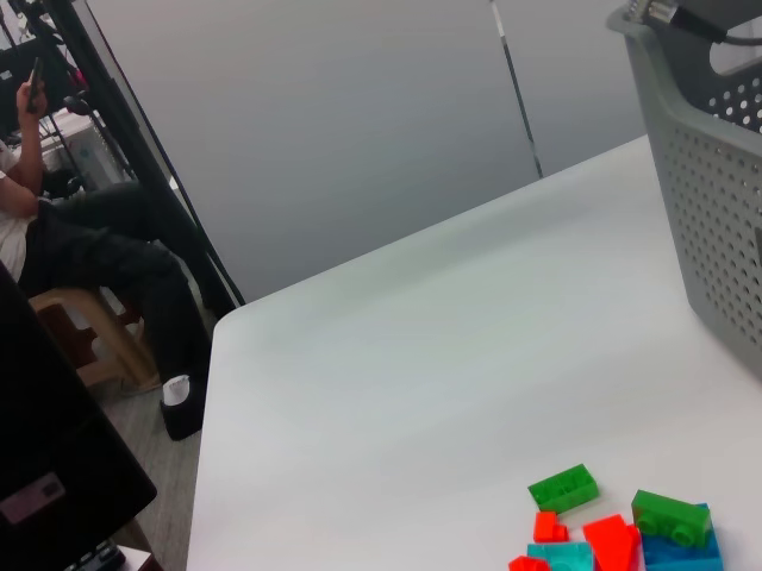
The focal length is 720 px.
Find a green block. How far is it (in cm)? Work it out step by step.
Location: (569, 488)
Edges: (537, 503), (594, 478)
Size in pixels = sqrt((594 - 537)^2 + (503 - 478)^2) = 62 px
True size ≈ 3.1 cm
Distance = focal length * true size / size in pixels = 720 * 3.1 / 62 = 36.0 cm
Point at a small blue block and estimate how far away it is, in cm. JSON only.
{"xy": [567, 552], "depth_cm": 33.0}
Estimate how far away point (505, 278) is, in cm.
57.6
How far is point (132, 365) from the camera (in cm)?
219.3
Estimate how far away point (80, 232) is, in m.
1.973
